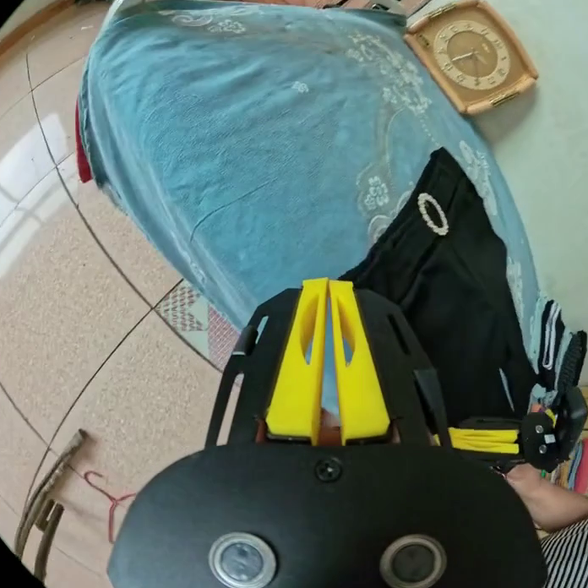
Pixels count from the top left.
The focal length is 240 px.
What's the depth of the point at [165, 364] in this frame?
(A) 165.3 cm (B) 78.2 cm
(B) 78.2 cm

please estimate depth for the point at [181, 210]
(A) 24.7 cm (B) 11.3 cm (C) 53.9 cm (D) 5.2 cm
(A) 24.7 cm

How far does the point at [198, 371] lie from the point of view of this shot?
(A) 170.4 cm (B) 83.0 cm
(B) 83.0 cm

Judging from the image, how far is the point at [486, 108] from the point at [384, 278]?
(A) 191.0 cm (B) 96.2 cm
(B) 96.2 cm

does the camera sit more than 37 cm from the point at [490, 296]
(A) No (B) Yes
(B) Yes

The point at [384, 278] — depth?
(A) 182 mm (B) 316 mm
(B) 316 mm

